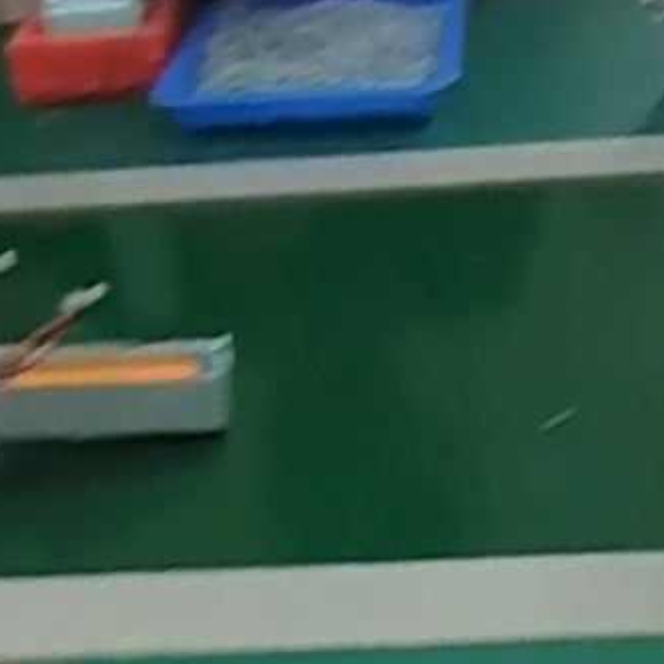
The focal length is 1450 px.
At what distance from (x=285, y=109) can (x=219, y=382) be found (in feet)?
0.995

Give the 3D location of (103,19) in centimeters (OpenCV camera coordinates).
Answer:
(-13.8, -18.9, 88.4)

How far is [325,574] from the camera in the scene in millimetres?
492

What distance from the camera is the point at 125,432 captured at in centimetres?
56.7

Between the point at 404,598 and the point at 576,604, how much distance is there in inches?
2.29

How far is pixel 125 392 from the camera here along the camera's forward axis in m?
0.560

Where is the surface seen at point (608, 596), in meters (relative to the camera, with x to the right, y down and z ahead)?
(0.093, 0.089, 0.483)

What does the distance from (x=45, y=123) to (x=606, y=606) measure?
53.4cm

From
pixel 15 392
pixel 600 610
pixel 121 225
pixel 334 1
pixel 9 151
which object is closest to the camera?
pixel 600 610

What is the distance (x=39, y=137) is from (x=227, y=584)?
46.4 centimetres

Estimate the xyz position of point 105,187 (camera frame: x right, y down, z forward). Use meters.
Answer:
(-0.123, -0.078, 0.790)

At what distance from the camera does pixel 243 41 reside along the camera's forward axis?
92.2 cm

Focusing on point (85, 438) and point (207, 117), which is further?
point (207, 117)

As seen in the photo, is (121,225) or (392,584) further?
(121,225)

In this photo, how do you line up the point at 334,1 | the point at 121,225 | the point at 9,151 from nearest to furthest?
the point at 121,225
the point at 9,151
the point at 334,1

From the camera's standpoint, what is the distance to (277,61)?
894mm

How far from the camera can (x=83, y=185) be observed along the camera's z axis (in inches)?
31.17

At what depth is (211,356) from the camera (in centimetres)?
56.5

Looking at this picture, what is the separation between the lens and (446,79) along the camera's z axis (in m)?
0.820

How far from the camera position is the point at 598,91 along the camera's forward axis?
33.00 inches

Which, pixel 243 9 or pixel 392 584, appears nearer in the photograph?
pixel 392 584

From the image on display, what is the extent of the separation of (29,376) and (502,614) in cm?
20.2

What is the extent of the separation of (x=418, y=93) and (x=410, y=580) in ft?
1.293
